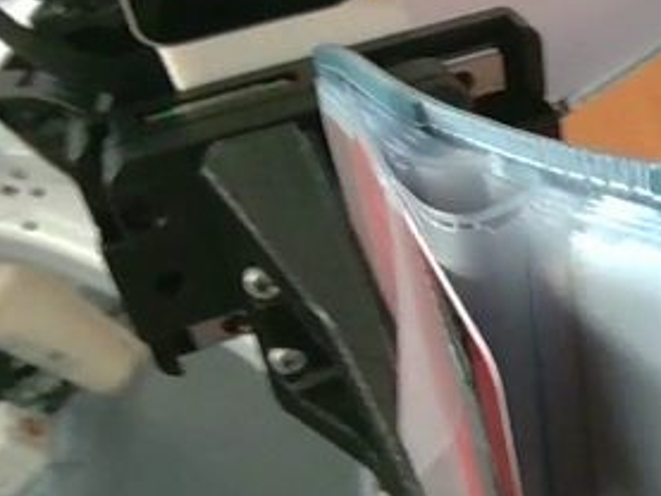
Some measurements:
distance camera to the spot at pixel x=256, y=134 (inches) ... 7.0
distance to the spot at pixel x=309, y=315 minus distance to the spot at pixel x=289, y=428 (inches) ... -21.0
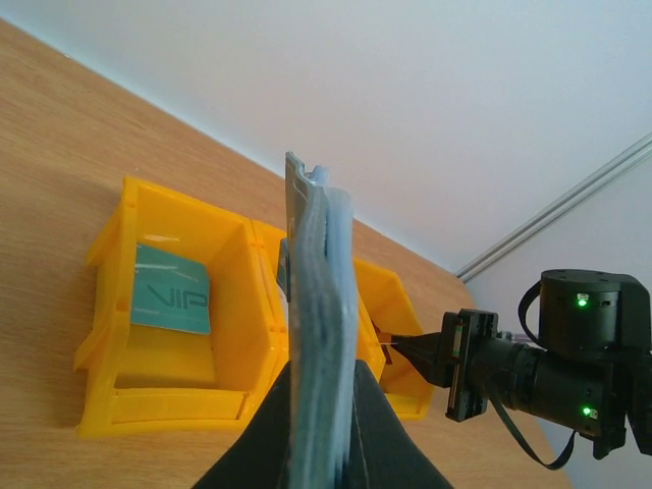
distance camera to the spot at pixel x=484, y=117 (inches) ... 27.9
